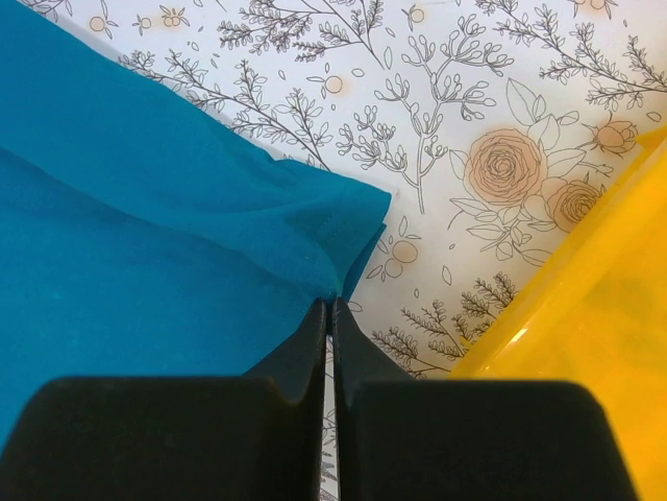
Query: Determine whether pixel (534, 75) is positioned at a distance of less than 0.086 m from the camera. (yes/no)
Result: no
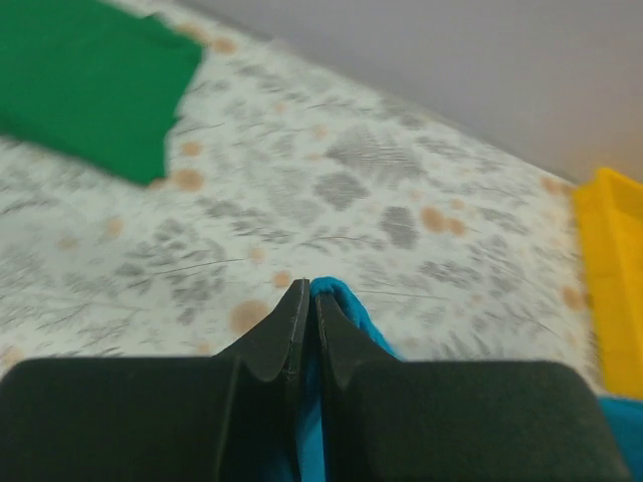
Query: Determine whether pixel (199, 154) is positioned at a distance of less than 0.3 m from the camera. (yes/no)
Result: no
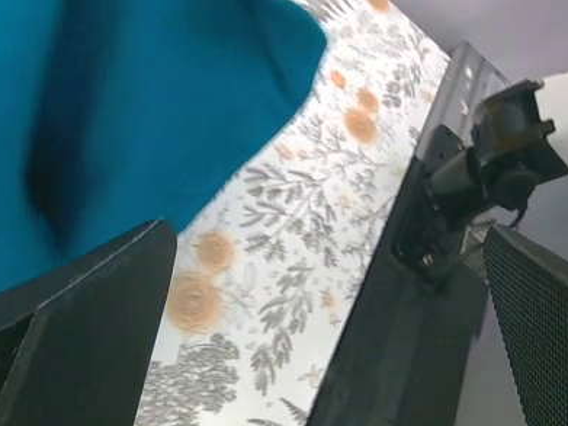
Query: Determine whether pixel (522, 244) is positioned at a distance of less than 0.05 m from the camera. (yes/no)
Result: no
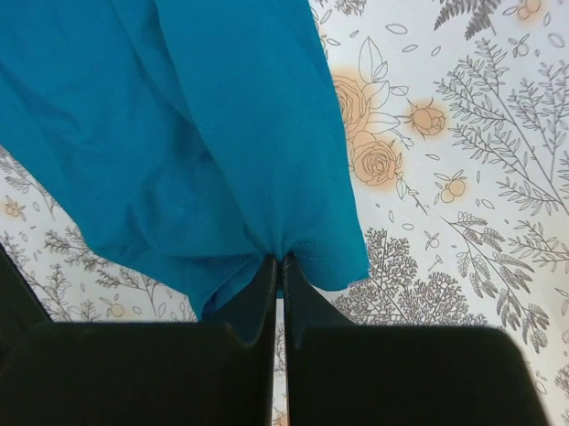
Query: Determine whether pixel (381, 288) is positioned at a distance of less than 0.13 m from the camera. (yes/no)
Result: no
